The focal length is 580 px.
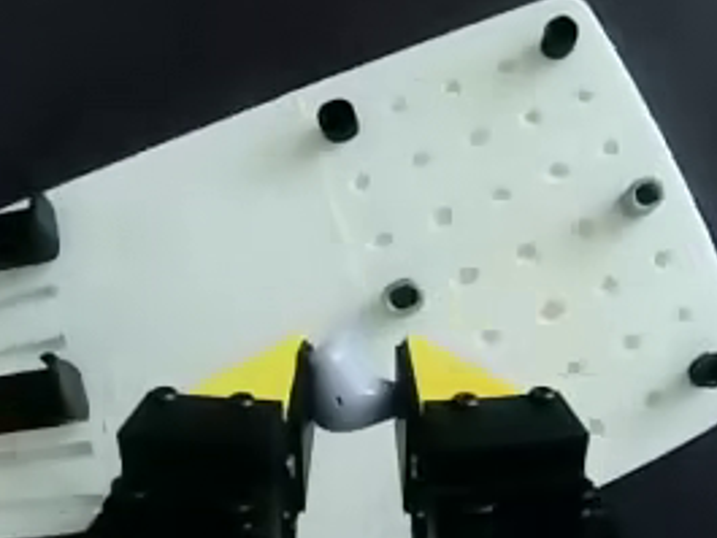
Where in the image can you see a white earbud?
[344,371]

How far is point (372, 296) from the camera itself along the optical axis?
0.177 m

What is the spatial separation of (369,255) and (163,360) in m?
0.078

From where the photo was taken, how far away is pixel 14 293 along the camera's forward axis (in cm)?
19.5

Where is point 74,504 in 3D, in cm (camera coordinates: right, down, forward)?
(-10.3, 9.3, 18.2)

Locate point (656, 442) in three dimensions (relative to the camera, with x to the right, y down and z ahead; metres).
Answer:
(0.092, 0.060, 0.159)

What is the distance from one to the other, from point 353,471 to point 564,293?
85 mm

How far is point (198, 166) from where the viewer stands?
0.192 meters

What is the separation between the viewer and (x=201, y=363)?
182 mm

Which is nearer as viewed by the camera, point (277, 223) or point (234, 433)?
point (234, 433)

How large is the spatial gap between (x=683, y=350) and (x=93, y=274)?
200mm

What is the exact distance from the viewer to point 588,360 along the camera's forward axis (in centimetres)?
16.6

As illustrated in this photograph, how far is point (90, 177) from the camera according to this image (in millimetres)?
197

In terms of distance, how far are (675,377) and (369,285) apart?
10.2cm

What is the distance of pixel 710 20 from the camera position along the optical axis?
177 mm

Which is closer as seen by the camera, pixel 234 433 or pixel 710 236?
pixel 234 433

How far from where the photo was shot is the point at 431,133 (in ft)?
0.594
